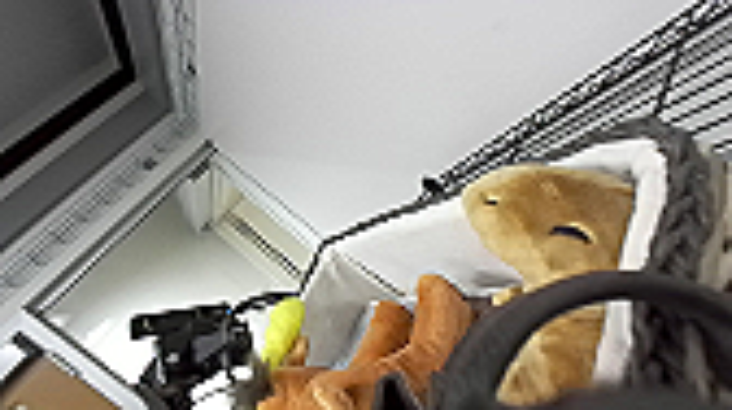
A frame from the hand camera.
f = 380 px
Question: Find the distance between the surface at 132,19 and the camera.
A) 1.19 metres
B) 0.55 metres
Answer: A) 1.19 metres

Question: Now find how far the surface at 647,50 is from the surface at 132,71.
A) 3.71 metres
B) 1.76 metres
Answer: B) 1.76 metres

Question: Say whether the surface at 93,137 is located less than 3 metres from the camera that shot this.
A) No
B) Yes
Answer: B) Yes

Question: Estimate the real-world distance between the surface at 132,19 and the surface at 328,128.
A) 0.44 metres
B) 0.74 metres
C) 0.26 metres
Answer: B) 0.74 metres

